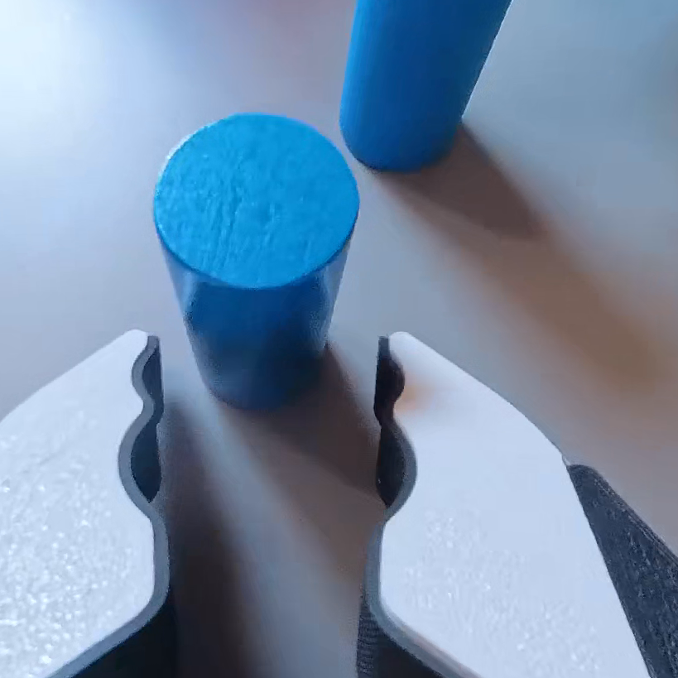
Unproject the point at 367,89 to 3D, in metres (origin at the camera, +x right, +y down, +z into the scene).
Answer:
(0.005, -0.054, 0.153)

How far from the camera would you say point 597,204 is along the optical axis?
0.577 ft

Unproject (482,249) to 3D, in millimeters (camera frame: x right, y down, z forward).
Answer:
(33, -20, 168)

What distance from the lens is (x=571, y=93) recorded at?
0.616 feet

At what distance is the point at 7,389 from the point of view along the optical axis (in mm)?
143

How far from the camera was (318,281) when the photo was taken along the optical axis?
0.097m

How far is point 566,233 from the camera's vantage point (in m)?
0.172

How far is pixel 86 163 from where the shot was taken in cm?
16.7

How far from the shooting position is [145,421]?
0.097 metres

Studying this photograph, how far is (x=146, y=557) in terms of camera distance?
0.074 m

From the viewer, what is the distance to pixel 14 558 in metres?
0.072
